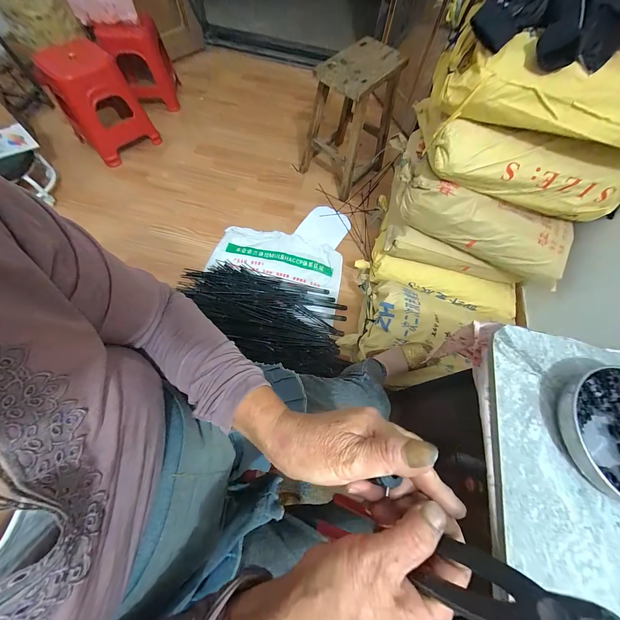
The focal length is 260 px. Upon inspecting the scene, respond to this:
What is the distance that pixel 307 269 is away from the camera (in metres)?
1.278

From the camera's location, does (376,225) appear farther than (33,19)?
No

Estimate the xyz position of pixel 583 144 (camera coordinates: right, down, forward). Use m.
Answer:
(0.742, -0.449, 0.712)

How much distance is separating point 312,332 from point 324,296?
0.253 m

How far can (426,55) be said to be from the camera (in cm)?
142.8

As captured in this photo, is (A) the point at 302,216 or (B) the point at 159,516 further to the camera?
(A) the point at 302,216

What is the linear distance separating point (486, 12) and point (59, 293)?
0.968 meters

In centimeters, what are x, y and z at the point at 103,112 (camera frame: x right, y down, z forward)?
(-122.7, -117.2, 156.2)

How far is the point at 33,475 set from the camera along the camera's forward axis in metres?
0.145

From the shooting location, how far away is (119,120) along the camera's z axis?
5.356ft

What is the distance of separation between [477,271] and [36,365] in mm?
1288

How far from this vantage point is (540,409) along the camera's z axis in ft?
0.988

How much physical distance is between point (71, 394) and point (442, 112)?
3.242 feet

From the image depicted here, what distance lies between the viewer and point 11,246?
137 mm

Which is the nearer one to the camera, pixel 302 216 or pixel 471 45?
pixel 471 45

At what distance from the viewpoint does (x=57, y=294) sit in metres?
0.164

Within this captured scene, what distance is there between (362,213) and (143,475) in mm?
1505

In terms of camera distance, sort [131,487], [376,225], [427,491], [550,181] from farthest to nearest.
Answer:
[376,225] > [550,181] > [131,487] > [427,491]

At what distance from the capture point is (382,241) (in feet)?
4.015

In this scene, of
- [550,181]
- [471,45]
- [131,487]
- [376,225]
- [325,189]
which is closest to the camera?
[131,487]

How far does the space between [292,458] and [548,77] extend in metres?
0.967

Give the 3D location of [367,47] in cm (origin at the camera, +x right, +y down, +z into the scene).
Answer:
(27.1, -124.4, 124.8)

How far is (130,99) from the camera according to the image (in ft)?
4.854
